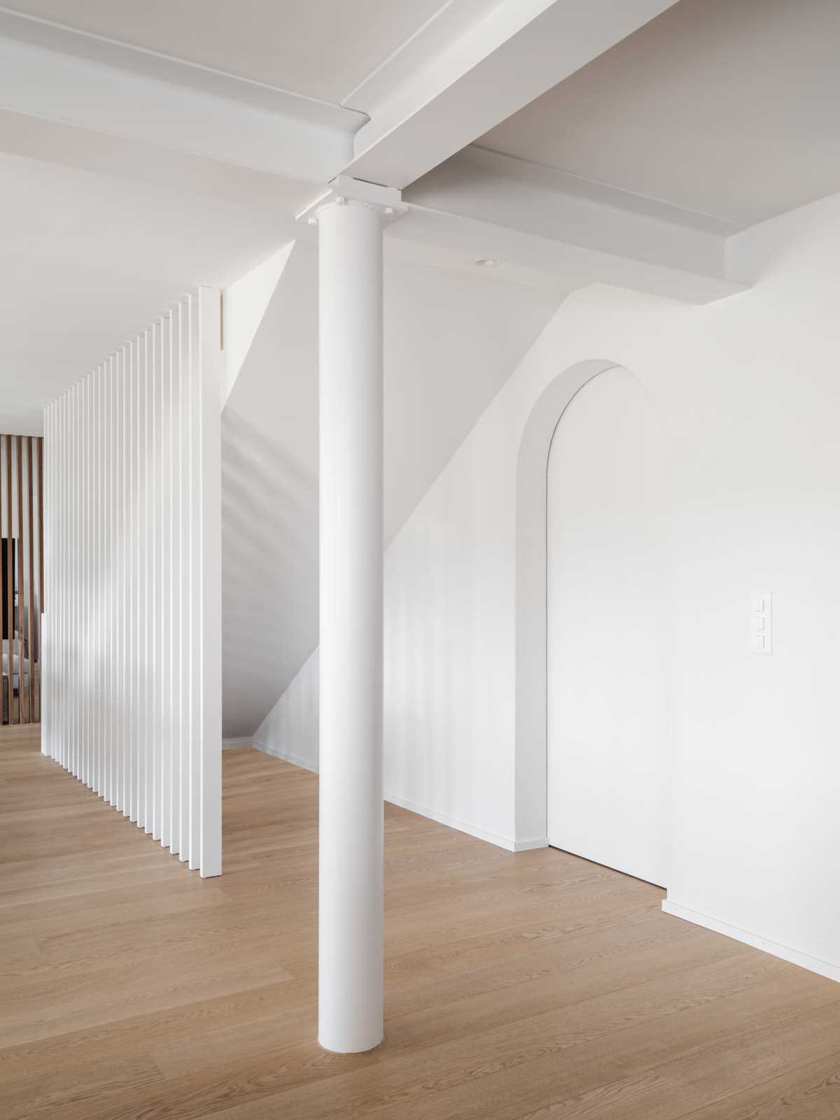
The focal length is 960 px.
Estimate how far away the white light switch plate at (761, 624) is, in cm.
348.0
